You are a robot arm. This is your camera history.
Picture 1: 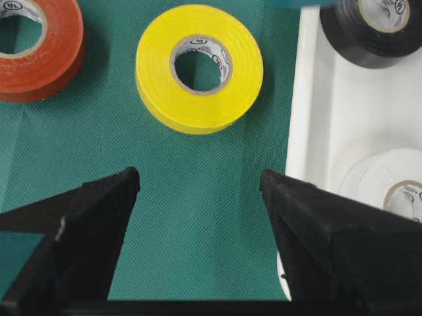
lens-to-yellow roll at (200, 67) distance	26.7 cm
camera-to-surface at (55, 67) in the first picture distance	22.8 cm
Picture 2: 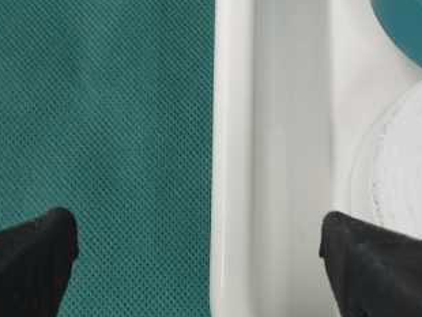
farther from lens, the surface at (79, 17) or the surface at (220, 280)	the surface at (79, 17)
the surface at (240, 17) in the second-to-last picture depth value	27.9 cm
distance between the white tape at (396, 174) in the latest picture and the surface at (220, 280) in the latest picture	6.2 cm
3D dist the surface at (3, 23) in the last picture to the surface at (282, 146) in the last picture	8.9 cm
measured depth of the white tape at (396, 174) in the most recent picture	23.9 cm
